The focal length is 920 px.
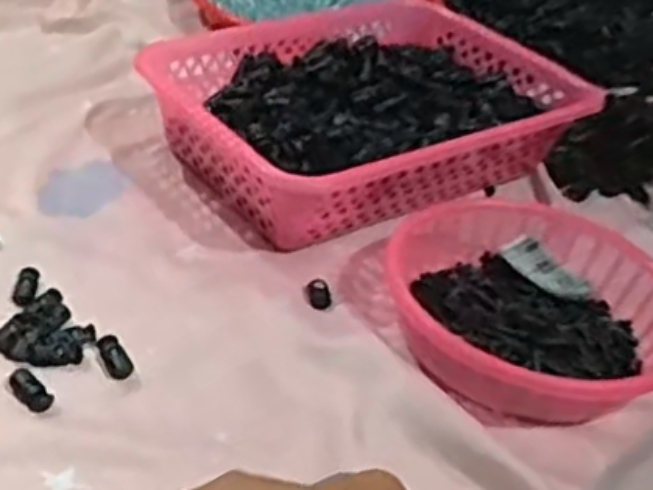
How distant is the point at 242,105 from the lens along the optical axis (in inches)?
26.51

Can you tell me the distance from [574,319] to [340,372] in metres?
0.159

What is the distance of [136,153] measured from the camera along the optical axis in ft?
2.252

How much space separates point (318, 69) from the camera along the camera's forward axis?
0.732m

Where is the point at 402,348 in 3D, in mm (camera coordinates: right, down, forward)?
(43, 62, 569)

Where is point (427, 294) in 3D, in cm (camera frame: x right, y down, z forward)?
(6.0, 3.0, 59.8)

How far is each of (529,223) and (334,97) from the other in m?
0.174

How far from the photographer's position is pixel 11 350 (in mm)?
500

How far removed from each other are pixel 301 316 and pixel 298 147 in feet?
0.434

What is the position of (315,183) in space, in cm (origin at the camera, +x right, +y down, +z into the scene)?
(-0.8, -3.8, 57.6)

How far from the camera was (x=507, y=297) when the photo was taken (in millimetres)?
608

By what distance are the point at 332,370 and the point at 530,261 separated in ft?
0.538

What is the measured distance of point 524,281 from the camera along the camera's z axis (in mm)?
615

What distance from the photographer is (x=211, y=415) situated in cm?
50.0

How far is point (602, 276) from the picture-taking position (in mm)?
633

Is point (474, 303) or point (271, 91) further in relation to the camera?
point (271, 91)

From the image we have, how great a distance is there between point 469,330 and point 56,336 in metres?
0.248

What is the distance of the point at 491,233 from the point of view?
651mm

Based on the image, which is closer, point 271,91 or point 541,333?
point 541,333

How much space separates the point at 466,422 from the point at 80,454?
0.661ft
